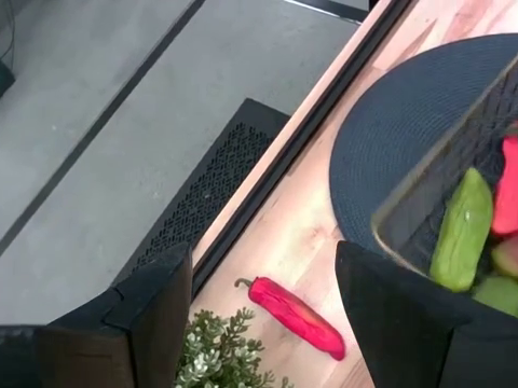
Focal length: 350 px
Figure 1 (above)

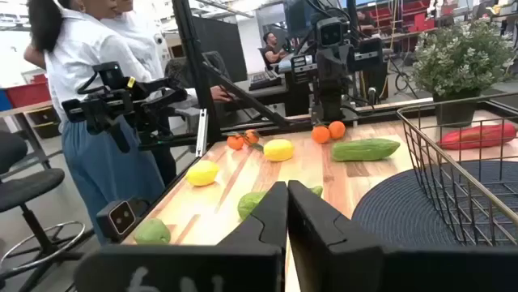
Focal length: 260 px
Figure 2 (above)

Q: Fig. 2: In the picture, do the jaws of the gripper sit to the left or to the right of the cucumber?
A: left
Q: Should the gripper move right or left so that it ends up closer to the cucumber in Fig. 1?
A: right
